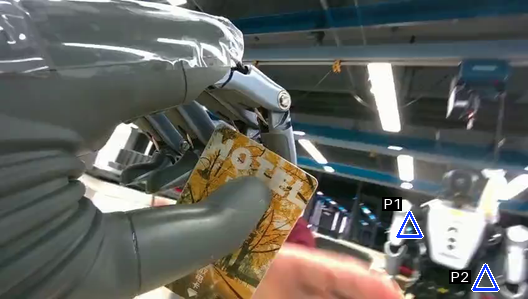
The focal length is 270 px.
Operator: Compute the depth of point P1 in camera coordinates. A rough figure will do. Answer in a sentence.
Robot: The camera's distance to point P1 comes out to 5 feet.
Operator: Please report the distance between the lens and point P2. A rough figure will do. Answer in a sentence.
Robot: The picture puts point P2 at a depth of 5 feet.
